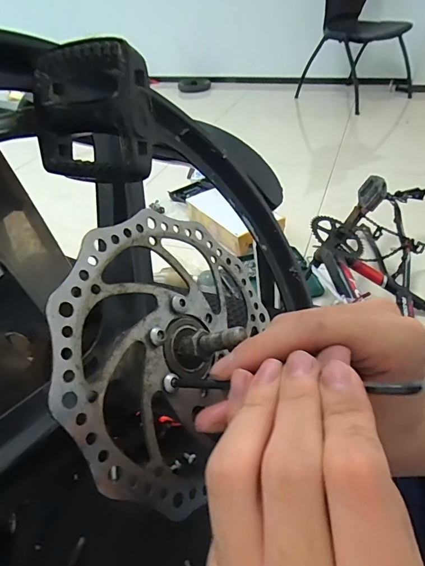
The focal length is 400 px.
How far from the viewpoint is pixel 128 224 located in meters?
0.204

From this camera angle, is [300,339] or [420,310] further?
[420,310]

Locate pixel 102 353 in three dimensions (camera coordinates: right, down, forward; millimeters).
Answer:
(-64, 42, 232)

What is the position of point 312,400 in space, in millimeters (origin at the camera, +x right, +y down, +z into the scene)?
(34, 40, 135)

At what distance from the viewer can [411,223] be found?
1329 millimetres

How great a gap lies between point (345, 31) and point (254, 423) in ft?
8.700

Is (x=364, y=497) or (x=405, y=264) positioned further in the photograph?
(x=405, y=264)

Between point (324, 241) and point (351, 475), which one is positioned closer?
point (351, 475)

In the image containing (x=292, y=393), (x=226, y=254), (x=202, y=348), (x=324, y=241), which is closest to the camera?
(x=292, y=393)

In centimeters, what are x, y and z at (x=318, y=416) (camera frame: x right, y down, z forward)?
(3.5, 4.4, 12.9)

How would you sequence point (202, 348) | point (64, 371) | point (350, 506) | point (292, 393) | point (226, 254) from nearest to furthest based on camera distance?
point (350, 506) < point (292, 393) < point (64, 371) < point (202, 348) < point (226, 254)

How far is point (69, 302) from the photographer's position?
17.0 centimetres

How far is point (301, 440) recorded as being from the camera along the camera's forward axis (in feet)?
0.398

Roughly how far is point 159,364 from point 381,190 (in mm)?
1029

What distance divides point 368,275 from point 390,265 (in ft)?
0.487

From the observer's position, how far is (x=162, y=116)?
320mm

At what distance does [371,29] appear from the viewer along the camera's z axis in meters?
2.216

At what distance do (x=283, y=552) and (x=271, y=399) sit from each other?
4.9 centimetres

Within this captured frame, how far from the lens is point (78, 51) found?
0.224 meters

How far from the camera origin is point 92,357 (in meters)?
0.228

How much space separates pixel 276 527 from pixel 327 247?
973mm

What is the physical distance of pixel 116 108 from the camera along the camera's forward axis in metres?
0.218

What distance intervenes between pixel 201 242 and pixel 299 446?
0.149 m
